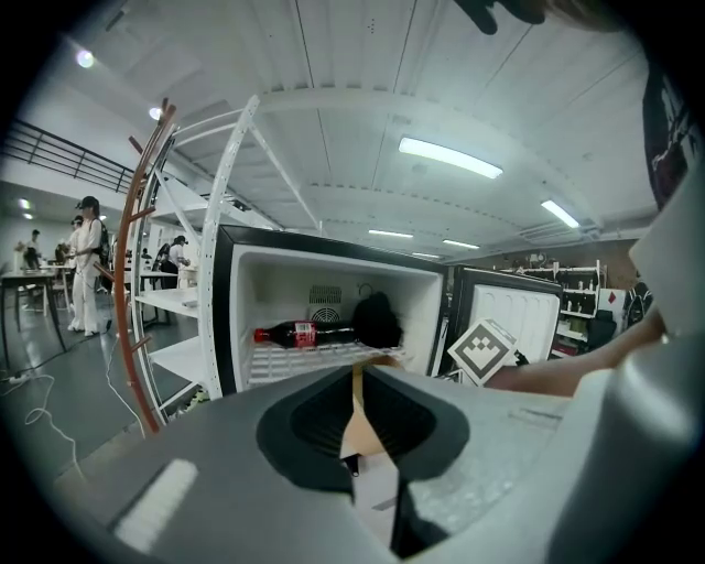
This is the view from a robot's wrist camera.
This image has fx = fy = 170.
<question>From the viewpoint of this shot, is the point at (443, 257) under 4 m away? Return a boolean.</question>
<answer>false</answer>
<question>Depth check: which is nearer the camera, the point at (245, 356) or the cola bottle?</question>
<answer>the point at (245, 356)</answer>
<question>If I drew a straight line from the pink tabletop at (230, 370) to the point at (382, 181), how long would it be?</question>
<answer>not in this picture</answer>
